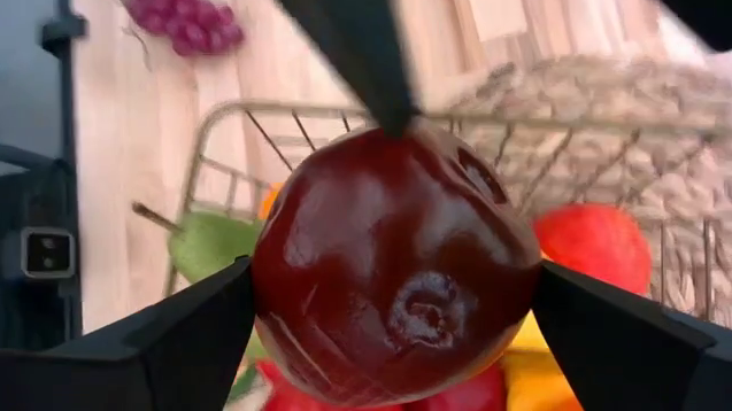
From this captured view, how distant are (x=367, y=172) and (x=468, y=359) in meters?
0.049

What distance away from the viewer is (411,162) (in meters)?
0.083

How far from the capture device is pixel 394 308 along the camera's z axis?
79 mm

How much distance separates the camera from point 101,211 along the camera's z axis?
37.6 cm

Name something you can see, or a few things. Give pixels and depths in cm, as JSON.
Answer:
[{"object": "dark red apple", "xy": [393, 269], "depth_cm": 7.8}, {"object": "green pear", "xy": [210, 247], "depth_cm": 16.5}]

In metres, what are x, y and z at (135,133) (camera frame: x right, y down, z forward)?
(-0.240, -0.075, 0.382)

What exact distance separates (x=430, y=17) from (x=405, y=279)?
328 millimetres

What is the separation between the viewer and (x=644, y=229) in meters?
0.274

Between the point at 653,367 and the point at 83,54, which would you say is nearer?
the point at 653,367

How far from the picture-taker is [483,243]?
0.268 feet

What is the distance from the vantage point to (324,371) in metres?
0.085

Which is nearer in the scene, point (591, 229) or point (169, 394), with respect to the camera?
point (169, 394)

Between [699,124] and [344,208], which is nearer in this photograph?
[344,208]

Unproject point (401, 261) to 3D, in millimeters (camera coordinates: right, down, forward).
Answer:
(8, 12, 78)

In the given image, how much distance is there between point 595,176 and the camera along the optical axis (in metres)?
0.286

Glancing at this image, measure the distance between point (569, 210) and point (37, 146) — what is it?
520 millimetres

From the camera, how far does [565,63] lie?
0.306m

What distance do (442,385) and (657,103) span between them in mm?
314
